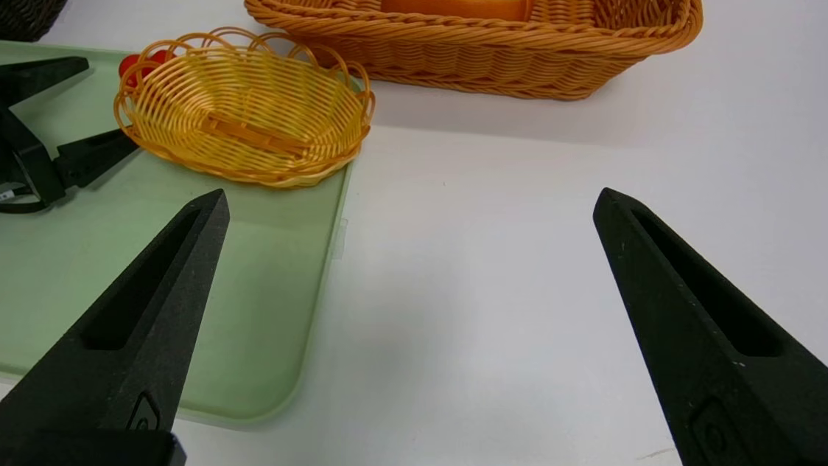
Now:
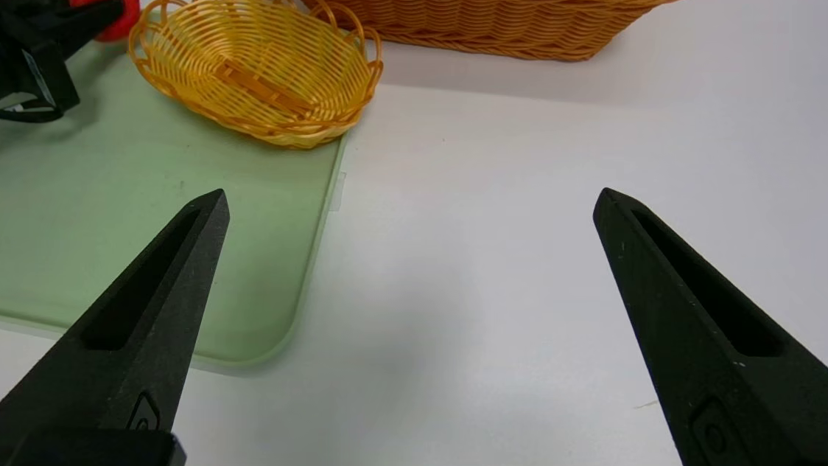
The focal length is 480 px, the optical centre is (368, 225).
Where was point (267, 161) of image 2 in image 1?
[271, 207]
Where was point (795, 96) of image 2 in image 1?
[787, 134]
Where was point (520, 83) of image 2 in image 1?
[518, 123]
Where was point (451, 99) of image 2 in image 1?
[450, 141]
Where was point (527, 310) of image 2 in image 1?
[529, 357]
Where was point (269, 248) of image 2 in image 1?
[275, 298]
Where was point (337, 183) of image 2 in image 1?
[340, 229]
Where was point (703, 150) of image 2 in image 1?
[699, 190]
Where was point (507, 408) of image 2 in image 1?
[511, 458]
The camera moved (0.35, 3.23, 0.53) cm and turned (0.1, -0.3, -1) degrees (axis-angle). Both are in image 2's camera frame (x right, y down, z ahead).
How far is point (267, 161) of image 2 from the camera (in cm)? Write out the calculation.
In image 1: (271, 207)
Lens distortion: small
Without the rotation = (271, 207) rotated by (-0.1, 0.3, 1) degrees = (274, 206)
Parallax in y = 206 - 161 = 45 px
Pixels from centre = 206 - 225 = -19 px
Depth = (focal length · move down - pixels from centre · move ahead) / parallax = (480 · 3.23 - (-19) · 0.53) / 45 = (1550.4 - (-10.07)) / 45 = 1560.47 / 45 = 34.7 cm
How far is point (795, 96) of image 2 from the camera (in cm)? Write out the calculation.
In image 1: (787, 134)
Lens distortion: small
Without the rotation = (787, 134) rotated by (-0.1, 0.3, 1) degrees = (793, 142)
Parallax in y = 142 - 96 = 46 px
Pixels from centre = 142 - 225 = -83 px
Depth = (focal length · move down - pixels from centre · move ahead) / parallax = (480 · 3.23 - (-83) · 0.53) / 46 = (1550.4 - (-43.99)) / 46 = 1594.39 / 46 = 34.7 cm
